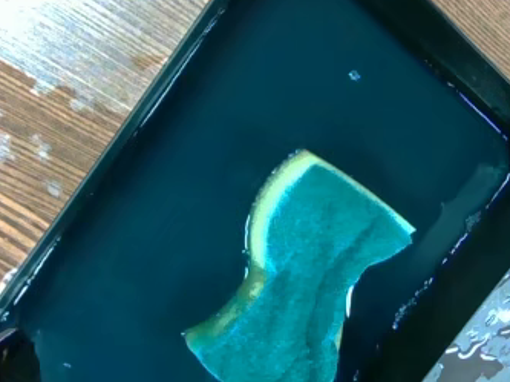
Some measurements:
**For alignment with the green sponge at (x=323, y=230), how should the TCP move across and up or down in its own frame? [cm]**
right 1.8 centimetres / down 4.6 centimetres

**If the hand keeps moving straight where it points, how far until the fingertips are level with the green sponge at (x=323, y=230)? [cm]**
about 11.9 centimetres

